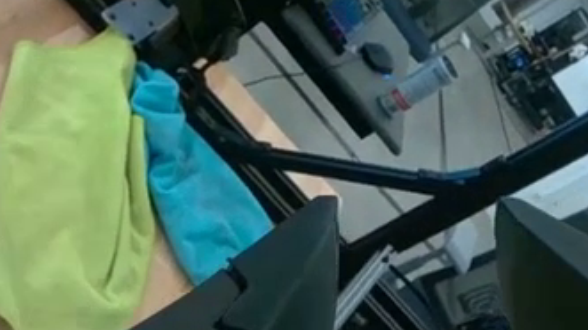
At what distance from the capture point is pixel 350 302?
2.435 feet

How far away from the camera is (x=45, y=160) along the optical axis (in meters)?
0.54

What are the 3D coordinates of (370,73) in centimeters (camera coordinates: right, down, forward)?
(16.1, -19.2, 118.8)

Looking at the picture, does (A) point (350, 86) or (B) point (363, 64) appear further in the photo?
(B) point (363, 64)

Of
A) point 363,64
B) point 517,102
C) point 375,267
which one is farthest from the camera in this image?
point 517,102

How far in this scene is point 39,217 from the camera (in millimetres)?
508

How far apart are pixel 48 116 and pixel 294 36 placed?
561 mm

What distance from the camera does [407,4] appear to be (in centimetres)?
346.8

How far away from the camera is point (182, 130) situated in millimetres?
683

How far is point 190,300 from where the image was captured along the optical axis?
70 millimetres

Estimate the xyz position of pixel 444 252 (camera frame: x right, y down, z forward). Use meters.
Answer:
(0.418, 0.242, 1.571)

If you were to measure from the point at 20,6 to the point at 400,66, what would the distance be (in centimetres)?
90.7

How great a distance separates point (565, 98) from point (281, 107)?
2.98m

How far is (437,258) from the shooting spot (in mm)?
1648

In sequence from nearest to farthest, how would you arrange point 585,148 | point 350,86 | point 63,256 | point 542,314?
1. point 542,314
2. point 63,256
3. point 585,148
4. point 350,86

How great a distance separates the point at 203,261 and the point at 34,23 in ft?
0.99

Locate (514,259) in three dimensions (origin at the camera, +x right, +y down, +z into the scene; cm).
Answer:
(3.5, 1.5, 9.0)

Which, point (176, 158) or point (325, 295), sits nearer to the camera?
point (325, 295)

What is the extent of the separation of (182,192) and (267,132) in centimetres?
25.8

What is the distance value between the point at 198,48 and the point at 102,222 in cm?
22.9

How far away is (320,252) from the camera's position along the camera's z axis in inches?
3.32

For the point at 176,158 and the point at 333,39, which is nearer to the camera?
the point at 176,158

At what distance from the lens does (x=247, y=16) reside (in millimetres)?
1068
